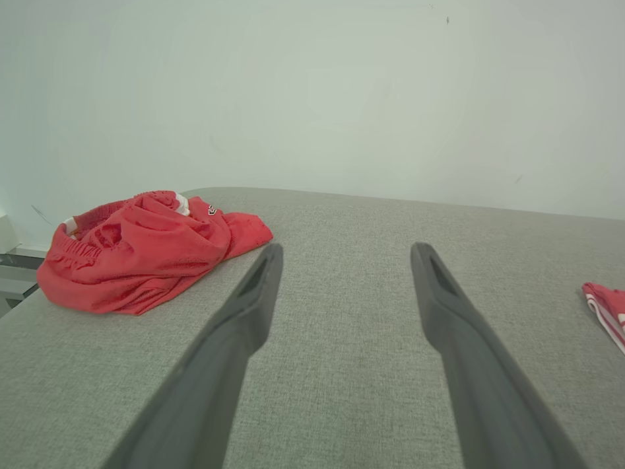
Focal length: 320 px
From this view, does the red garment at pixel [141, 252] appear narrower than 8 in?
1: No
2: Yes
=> 2: Yes
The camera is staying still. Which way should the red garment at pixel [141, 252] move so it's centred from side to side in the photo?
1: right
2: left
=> 1: right
